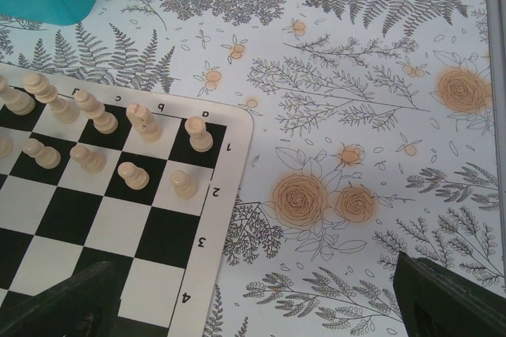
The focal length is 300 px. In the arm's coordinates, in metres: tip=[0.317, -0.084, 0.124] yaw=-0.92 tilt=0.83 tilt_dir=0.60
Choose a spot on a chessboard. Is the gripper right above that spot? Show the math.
Chessboard: pixel (50, 220)
Where the gripper would land: (256, 286)
Offset right in the image ≈ -0.148 m
Offset up in the image ≈ 0.043 m
Image right, in the arm's axes = (cos(yaw), sin(yaw)) = (cos(-0.92), sin(-0.92)) = (0.606, -0.796)
Image up, in the arm's axes = (-sin(yaw), cos(yaw)) = (0.796, 0.606)
Move = offset right × image right + offset up × image up = -0.148 × (0.606, -0.796) + 0.043 × (0.796, 0.606) = (-0.055, 0.144) m
Goal = tip + move = (0.317, -0.084) + (-0.055, 0.144) = (0.262, 0.060) m
Distance to move = √((-0.055)² + 0.144²) = 0.154 m
Lined up (within 0.02 m)? 0.154 ≥ 0.02, so no
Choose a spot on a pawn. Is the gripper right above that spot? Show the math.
Pawn: pixel (46, 154)
Where the gripper would land: (256, 286)
Offset right in the image ≈ -0.156 m
Offset up in the image ≈ 0.090 m
Image right, in the arm's axes = (cos(yaw), sin(yaw)) = (cos(-0.92), sin(-0.92)) = (0.606, -0.796)
Image up, in the arm's axes = (-sin(yaw), cos(yaw)) = (0.796, 0.606)
Move = offset right × image right + offset up × image up = -0.156 × (0.606, -0.796) + 0.090 × (0.796, 0.606) = (-0.023, 0.179) m
Goal = tip + move = (0.317, -0.084) + (-0.023, 0.179) = (0.294, 0.095) m
Distance to move = √((-0.023)² + 0.179²) = 0.180 m
Lined up (within 0.02 m)? 0.180 ≥ 0.02, so no
